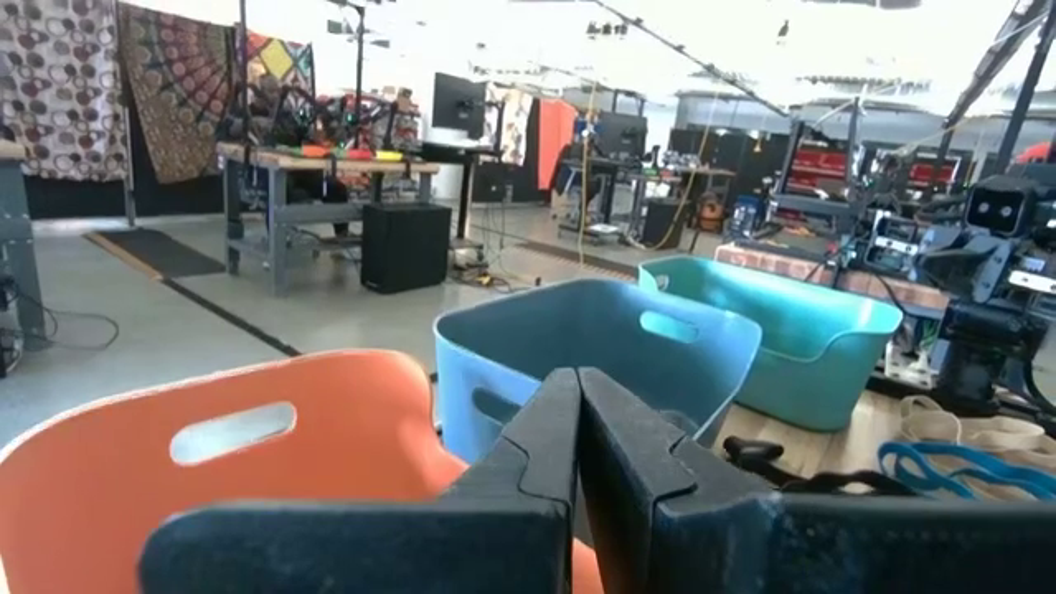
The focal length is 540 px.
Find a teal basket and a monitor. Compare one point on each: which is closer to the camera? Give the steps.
Teal basket: at (801, 381), depth ≈ 53.3 cm
Monitor: at (456, 91), depth ≈ 457.7 cm
Depths: 53.3 < 457.7
Closer: teal basket
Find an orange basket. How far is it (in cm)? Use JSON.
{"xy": [96, 484], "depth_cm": 22.3}
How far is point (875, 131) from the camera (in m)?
4.71
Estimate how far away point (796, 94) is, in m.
4.81
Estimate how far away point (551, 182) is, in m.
5.95
